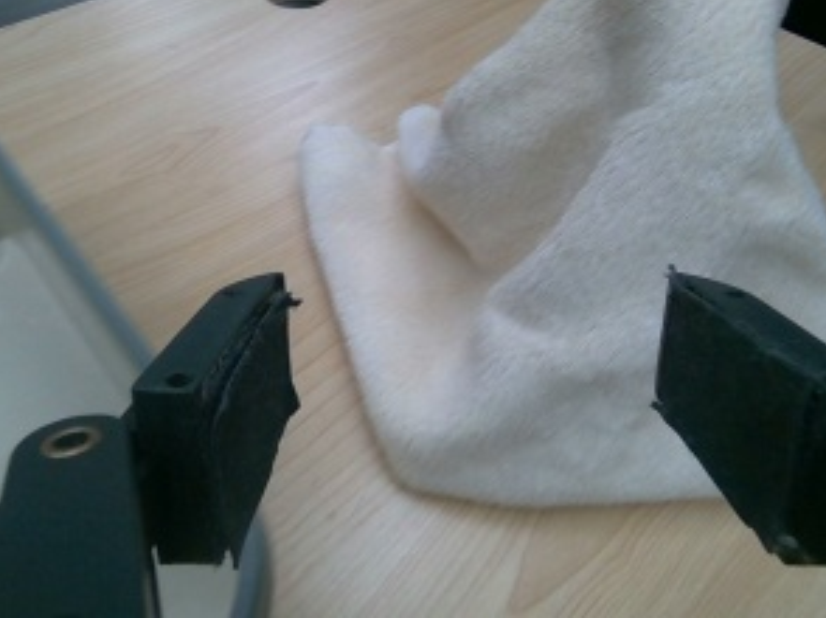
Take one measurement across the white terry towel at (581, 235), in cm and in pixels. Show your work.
Actual span ~ 19.5 cm
Edges: (330, 284), (815, 191)
Apparent span = sqrt((815 - 330)**2 + (284 - 191)**2) = 494 px
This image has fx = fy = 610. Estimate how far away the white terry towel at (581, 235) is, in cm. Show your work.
Distance from the camera = focal length * actual span / apparent span = 610 * 19.5 / 494 = 24.1 cm
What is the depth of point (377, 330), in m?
0.27
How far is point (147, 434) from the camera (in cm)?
6.9
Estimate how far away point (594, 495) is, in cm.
21.7
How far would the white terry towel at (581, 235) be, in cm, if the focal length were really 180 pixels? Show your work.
Distance from the camera = focal length * actual span / apparent span = 180 * 19.5 / 494 = 7.1 cm
